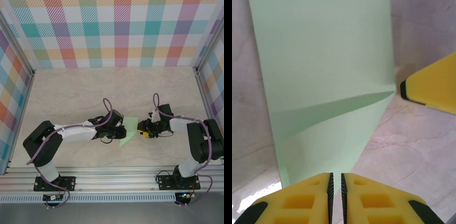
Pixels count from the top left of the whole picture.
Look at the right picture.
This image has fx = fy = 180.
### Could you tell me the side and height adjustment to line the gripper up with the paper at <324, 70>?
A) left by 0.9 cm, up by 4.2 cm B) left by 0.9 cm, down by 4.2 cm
A

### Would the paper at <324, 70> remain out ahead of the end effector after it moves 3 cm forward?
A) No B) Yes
B

